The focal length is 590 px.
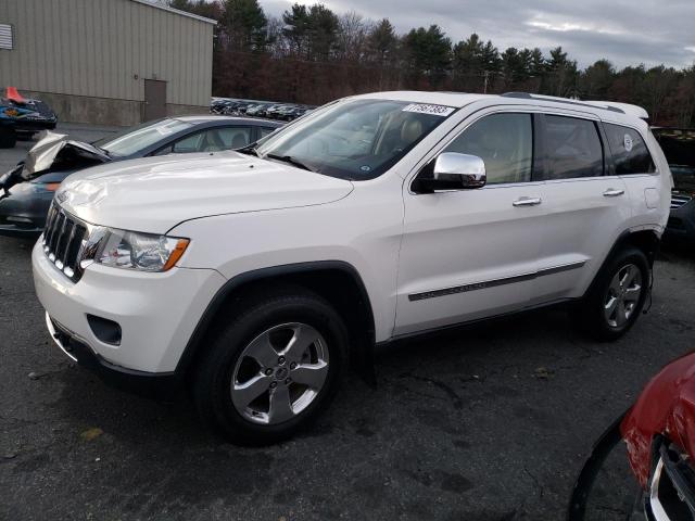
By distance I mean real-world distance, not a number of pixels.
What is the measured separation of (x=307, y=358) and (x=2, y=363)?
199 centimetres

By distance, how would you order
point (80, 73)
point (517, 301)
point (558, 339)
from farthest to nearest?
point (80, 73) > point (558, 339) > point (517, 301)

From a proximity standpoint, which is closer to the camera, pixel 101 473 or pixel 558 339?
pixel 101 473

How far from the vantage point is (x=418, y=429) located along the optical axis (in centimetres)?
326

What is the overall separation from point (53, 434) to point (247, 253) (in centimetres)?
140

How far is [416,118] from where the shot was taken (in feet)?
11.7

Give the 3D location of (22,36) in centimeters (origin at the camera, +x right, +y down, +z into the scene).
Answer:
(-1340, -924, 2441)

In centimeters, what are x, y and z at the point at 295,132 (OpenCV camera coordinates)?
(-35, -88, 406)

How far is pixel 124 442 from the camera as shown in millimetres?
2928

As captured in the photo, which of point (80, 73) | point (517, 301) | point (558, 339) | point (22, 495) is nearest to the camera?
point (22, 495)

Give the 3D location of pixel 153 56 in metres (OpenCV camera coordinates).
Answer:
(-9.24, -9.70, 28.22)

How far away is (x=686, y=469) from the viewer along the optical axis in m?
1.57

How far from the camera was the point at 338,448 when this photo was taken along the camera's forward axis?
3.03m

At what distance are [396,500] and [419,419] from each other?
0.75 metres

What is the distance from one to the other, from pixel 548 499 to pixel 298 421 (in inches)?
49.6

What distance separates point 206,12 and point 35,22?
4512 cm

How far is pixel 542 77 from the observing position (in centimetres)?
7231

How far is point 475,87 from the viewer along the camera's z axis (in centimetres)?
6506

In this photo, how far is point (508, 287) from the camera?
3764 millimetres

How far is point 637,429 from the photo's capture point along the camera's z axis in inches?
72.1

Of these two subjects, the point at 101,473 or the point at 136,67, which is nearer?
the point at 101,473

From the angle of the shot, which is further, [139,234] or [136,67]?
[136,67]

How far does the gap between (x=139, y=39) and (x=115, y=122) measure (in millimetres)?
3970
